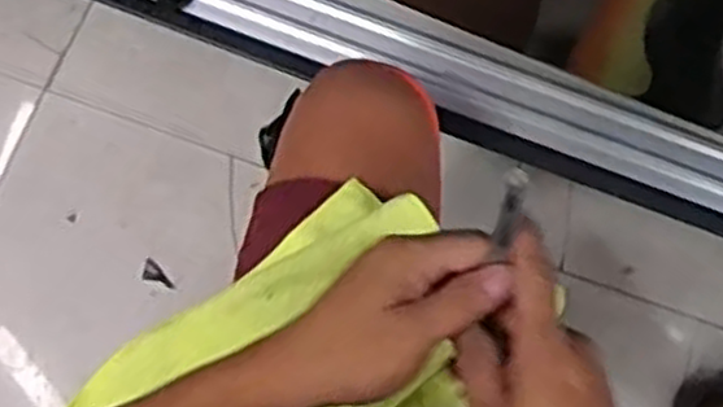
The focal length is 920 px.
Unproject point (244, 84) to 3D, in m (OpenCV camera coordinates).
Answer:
(-0.147, -0.154, 1.219)

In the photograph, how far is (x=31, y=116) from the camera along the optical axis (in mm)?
1276

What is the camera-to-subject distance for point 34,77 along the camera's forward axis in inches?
50.70

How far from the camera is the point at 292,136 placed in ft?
2.406

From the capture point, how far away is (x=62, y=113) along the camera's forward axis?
127.8cm

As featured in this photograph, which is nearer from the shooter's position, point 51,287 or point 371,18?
point 371,18

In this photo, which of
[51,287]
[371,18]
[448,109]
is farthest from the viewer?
[51,287]

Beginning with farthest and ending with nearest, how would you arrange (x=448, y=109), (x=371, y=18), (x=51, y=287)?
(x=51, y=287), (x=371, y=18), (x=448, y=109)

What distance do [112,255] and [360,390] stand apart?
852mm

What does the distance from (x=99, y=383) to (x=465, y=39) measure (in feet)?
1.499

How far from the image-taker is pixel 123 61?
1268 millimetres

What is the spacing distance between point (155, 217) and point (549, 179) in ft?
1.661

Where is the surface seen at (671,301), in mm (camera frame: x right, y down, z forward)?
(385, 123, 1115)

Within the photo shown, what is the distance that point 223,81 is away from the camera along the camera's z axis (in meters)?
1.227

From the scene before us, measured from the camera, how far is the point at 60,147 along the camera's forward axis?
1276mm

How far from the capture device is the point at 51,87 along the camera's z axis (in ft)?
4.207

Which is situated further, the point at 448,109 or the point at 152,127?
the point at 152,127

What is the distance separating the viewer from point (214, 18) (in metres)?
0.905

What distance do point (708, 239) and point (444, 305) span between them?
77.8 centimetres

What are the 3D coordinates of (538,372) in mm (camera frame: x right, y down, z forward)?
(82, 78, 425)

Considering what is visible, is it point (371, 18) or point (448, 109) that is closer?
point (448, 109)

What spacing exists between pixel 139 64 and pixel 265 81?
0.577ft

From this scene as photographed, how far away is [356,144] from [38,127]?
2.236 feet
